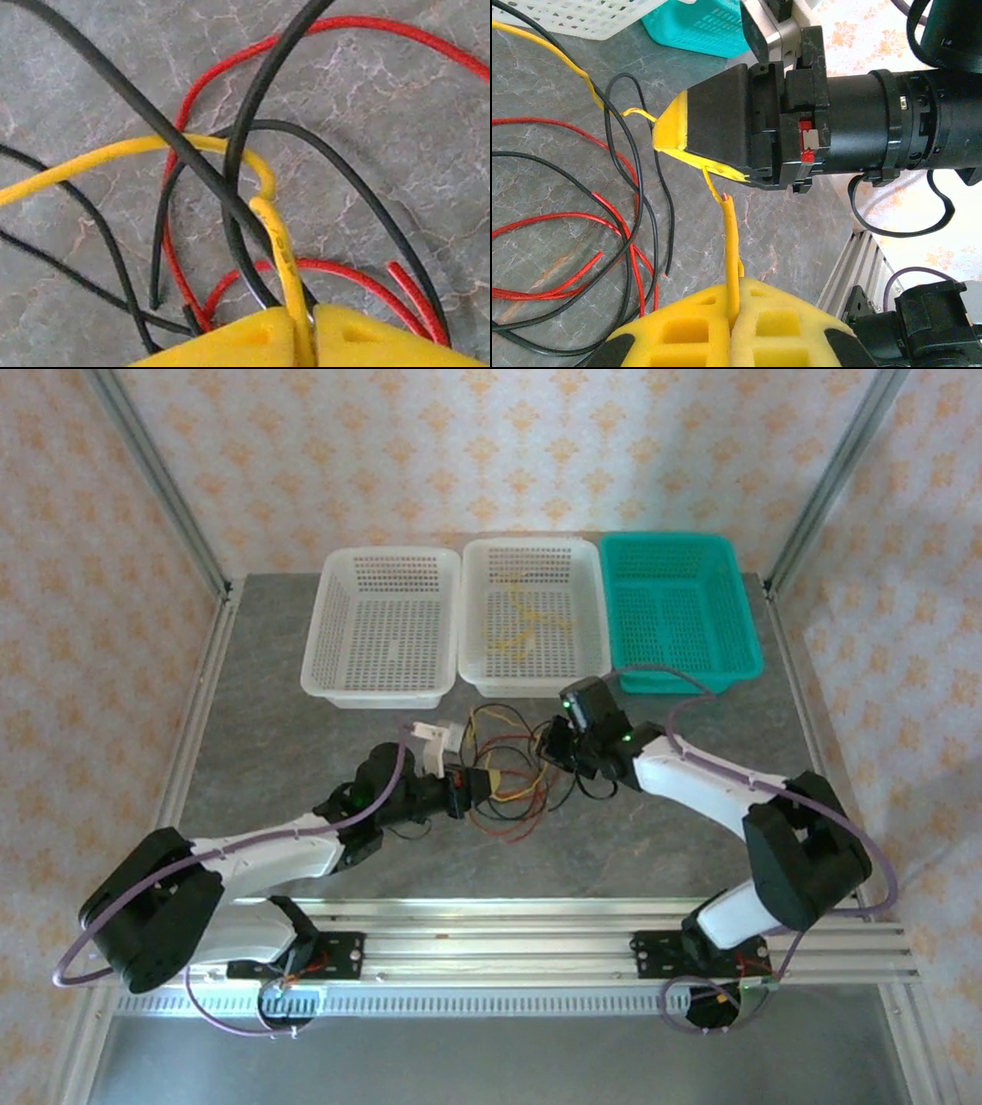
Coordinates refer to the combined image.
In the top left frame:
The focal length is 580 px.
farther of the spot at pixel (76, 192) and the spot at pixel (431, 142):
The spot at pixel (76, 192).
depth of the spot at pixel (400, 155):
6.4 in.
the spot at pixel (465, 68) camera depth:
5.7 in.
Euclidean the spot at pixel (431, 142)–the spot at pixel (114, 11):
5.5 in.
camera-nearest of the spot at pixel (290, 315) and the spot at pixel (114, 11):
The spot at pixel (290, 315).
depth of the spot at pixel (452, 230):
6.1 in.
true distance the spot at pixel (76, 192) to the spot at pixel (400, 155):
6.0 in.
